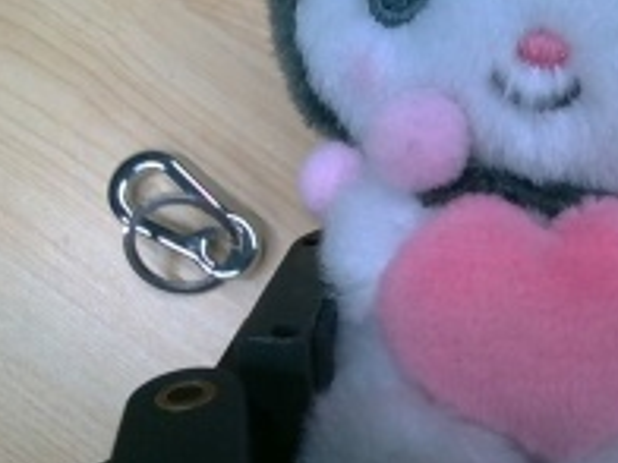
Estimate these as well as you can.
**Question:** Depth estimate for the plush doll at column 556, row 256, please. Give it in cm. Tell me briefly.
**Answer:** It's 6.9 cm away.

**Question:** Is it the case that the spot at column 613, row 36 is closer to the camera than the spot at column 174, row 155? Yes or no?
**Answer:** Yes.

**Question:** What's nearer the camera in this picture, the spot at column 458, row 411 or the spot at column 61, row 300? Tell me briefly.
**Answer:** That would be the spot at column 458, row 411.

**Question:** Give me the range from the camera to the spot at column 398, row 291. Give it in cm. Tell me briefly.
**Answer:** About 7.5 cm.

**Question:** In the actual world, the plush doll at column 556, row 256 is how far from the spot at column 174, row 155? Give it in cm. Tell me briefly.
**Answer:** 15.7 cm or so.

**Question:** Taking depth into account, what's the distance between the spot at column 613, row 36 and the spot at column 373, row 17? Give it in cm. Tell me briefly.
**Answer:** Looks like 2.6 cm.

